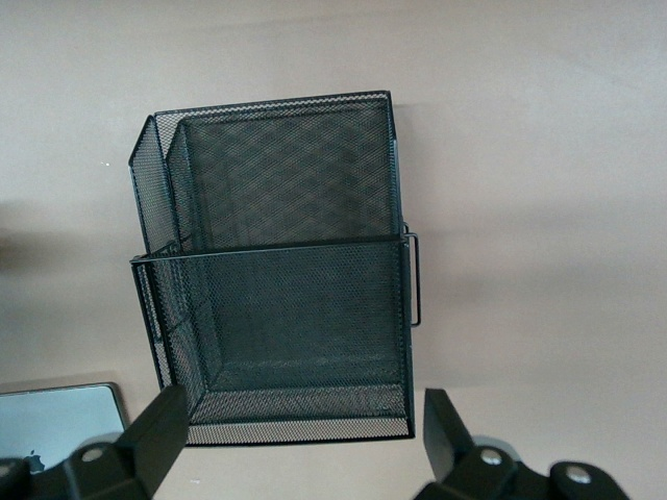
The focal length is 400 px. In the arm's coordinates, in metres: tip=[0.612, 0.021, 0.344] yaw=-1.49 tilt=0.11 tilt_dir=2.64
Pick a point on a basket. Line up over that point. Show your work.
Basket: at (272, 275)
Where the gripper would land: (341, 241)
Error right in the picture ≈ -0.088 m
Error up in the picture ≈ -0.043 m
Picture right, in the arm's axes = (cos(yaw), sin(yaw)) = (cos(-1.49), sin(-1.49)) = (0.081, -0.997)
Picture up, in the arm's axes = (-sin(yaw), cos(yaw)) = (0.997, 0.081)
Move = error right × picture right + error up × picture up = -0.088 × (0.081, -0.997) + (-0.043) × (0.997, 0.081) = (-0.050, 0.084) m
New position = tip + move = (0.612, 0.021) + (-0.050, 0.084) = (0.562, 0.105) m
Distance to move = √((-0.050)² + 0.084²) = 0.098 m
Lined up to begin with (within 0.02 m)? 0.098 ≥ 0.02, so no
